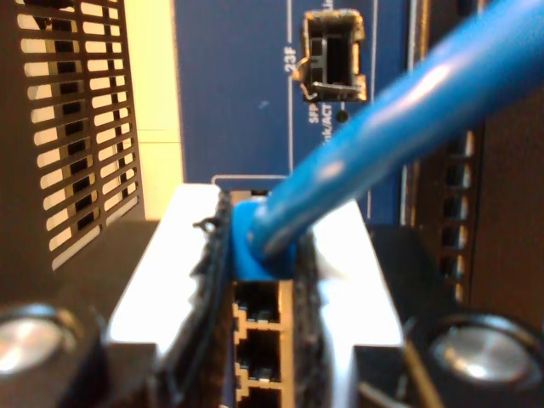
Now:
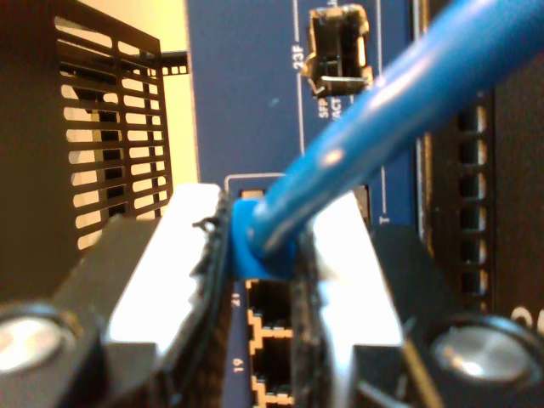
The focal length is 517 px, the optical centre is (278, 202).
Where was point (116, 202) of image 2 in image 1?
[78, 139]
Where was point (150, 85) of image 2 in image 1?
[110, 9]
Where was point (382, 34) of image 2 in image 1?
[377, 41]
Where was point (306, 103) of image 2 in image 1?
[296, 107]
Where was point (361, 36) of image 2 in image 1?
[356, 42]
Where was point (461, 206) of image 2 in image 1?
[444, 225]
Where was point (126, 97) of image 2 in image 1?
[84, 23]
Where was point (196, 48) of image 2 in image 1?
[183, 43]
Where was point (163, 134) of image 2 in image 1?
[125, 63]
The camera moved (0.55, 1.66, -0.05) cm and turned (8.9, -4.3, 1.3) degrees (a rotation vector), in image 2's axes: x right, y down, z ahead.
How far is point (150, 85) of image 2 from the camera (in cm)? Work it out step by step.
Match in image 1: (110, 9)
Lens distortion: small
Corrected for the turn = (110, 9) rotated by (-8.9, 4.3, -1.3) degrees = (155, 102)
Parallax in y = 102 - 85 = 17 px
Pixels from centre = 102 - 202 = -100 px
Depth = (focal length * move down - pixels from centre * move ahead) / parallax = (517 * 1.66 - (-100) * (-0.05)) / 17 = (858.22 - 5) / 17 = 853.22 / 17 = 50.2 cm
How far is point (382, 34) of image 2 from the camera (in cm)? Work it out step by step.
Match in image 1: (377, 41)
Lens distortion: small
Corrected for the turn = (377, 41) rotated by (-8.9, 4.3, -1.3) degrees = (411, 121)
Parallax in y = 121 - 34 = 87 px
Pixels from centre = 121 - 202 = -81 px
Depth = (focal length * move down - pixels from centre * move ahead) / parallax = (517 * 1.66 - (-81) * (-0.05)) / 87 = (858.22 - 4.05) / 87 = 854.17 / 87 = 9.8 cm
